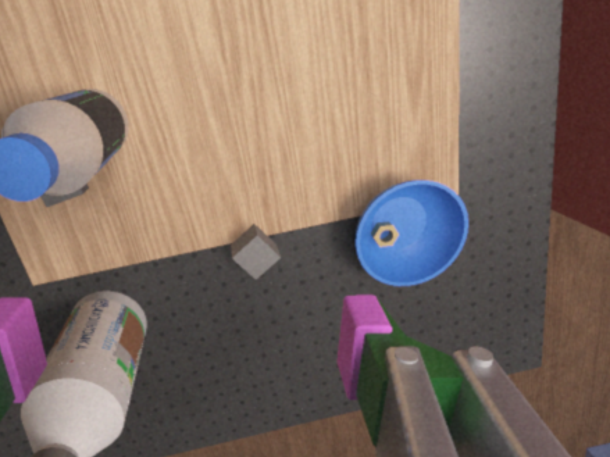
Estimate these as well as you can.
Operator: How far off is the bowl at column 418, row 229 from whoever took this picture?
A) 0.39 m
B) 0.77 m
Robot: A
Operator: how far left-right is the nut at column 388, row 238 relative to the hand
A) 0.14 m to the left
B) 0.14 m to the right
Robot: B
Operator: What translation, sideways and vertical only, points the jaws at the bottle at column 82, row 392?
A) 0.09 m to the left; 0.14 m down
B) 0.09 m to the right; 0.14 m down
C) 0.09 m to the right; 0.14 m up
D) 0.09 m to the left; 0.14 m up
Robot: A
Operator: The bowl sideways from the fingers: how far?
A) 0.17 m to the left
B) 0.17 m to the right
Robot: B
